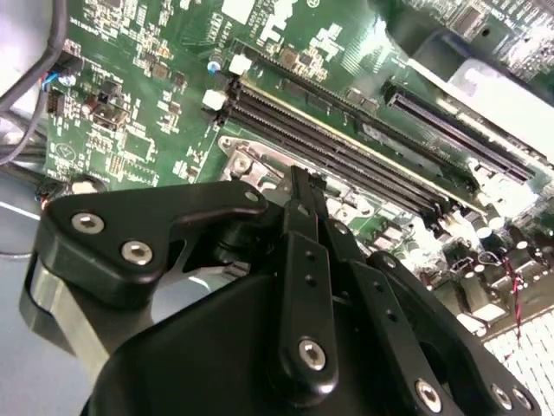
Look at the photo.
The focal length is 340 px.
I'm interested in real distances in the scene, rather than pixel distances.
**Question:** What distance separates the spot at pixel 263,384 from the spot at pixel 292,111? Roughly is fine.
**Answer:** approximately 0.11m

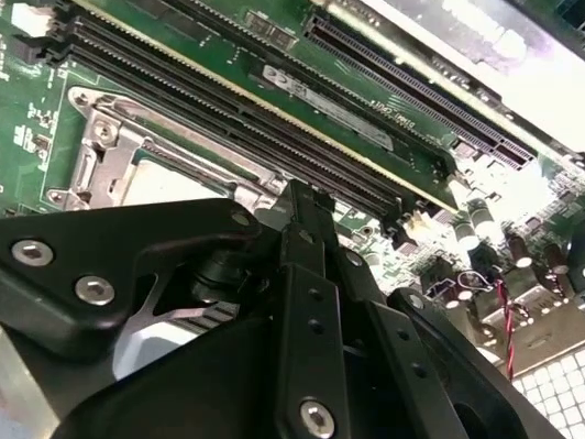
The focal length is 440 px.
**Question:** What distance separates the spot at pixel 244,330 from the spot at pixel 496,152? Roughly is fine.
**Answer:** approximately 0.11m

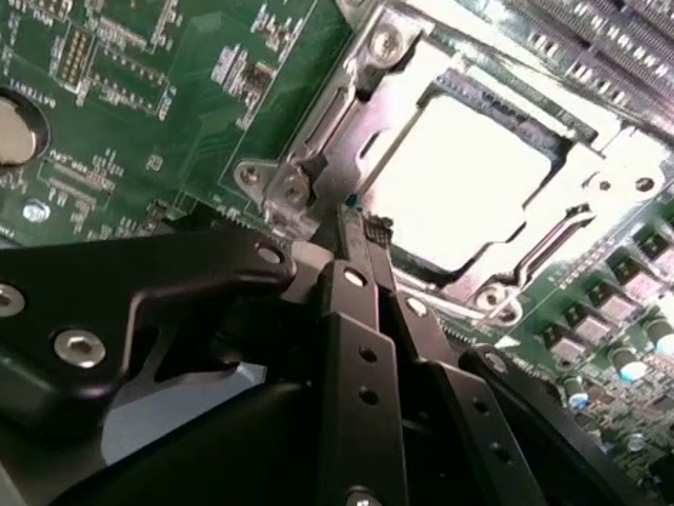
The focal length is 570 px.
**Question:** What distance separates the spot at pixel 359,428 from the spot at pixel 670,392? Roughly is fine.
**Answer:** approximately 0.18m

